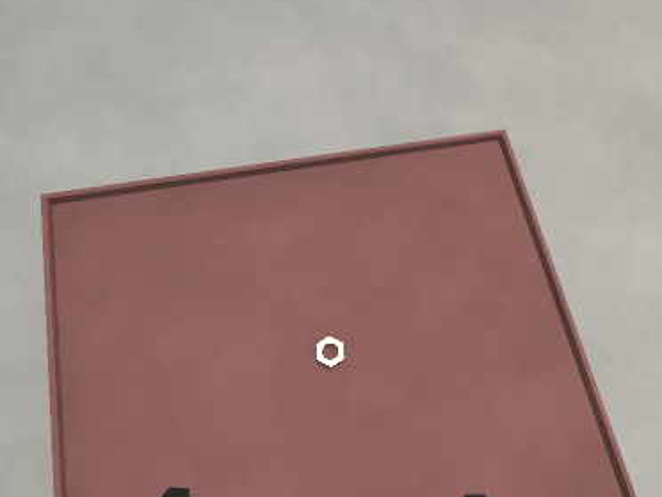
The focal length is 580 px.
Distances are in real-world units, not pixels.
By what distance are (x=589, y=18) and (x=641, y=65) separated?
0.156 feet

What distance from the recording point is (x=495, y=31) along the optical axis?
37.3cm

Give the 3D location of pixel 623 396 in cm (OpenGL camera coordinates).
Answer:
(15.4, -7.8, -29.7)

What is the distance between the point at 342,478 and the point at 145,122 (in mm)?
216

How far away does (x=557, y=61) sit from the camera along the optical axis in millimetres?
369

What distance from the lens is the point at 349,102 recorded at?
0.345 meters

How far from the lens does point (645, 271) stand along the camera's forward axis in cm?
32.2

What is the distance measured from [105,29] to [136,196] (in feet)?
0.373

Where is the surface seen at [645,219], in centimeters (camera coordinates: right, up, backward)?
(18.8, 1.7, -33.4)

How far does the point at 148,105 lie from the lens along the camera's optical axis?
0.334 meters

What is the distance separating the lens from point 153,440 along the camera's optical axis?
0.892ft

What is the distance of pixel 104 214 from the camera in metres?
0.307

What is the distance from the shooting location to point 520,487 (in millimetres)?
276
